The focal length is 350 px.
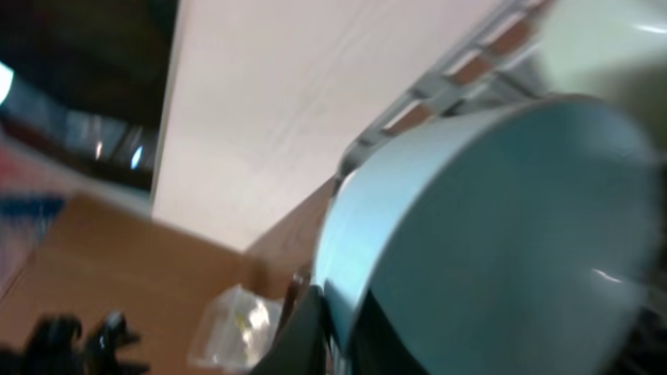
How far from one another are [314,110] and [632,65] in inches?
19.18

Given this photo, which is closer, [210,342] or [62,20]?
[62,20]

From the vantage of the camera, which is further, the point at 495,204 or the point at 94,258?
the point at 94,258

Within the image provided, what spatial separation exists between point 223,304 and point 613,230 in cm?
75.9

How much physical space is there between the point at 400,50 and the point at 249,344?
0.582 metres

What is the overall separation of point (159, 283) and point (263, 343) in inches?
27.98

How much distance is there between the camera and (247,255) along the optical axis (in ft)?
4.045

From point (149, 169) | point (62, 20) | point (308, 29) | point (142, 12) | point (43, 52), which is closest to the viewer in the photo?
point (308, 29)

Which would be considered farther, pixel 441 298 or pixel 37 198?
pixel 37 198

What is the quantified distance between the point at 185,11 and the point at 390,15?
0.949 ft

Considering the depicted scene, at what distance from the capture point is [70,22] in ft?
2.143

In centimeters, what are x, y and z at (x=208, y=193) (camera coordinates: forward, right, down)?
(95.8, -34.8, 1.6)

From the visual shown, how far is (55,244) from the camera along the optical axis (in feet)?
3.552

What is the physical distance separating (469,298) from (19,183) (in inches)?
56.74

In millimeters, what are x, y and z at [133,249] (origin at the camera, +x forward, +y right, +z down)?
(1180, -689, 215)

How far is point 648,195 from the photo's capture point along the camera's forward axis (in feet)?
0.374

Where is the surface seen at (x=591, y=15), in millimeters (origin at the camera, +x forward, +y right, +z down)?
(144, 108, -72)

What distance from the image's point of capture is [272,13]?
0.458 m

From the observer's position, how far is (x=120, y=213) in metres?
1.203

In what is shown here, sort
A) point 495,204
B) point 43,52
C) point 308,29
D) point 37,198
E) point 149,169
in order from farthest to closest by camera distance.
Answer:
point 37,198 > point 149,169 > point 43,52 > point 308,29 > point 495,204

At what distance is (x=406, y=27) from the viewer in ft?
1.420

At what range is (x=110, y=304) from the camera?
1.087 m

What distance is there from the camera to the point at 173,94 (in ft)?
2.119
